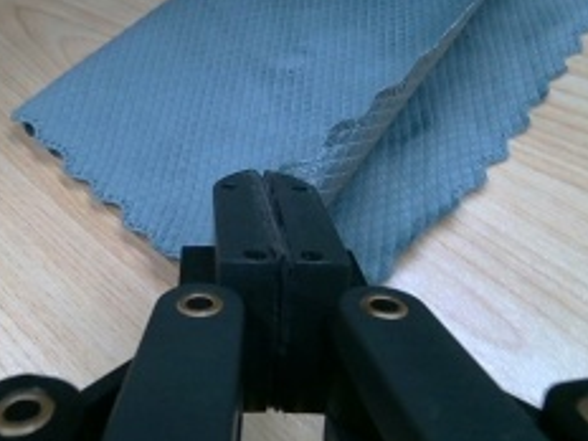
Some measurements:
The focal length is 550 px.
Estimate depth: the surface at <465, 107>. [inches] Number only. 6.6
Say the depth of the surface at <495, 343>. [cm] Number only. 13.0
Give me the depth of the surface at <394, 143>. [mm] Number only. 157
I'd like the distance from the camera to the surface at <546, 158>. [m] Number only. 0.159
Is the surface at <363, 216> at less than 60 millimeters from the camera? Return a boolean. False
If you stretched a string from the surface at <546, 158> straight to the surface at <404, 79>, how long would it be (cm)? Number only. 4.4
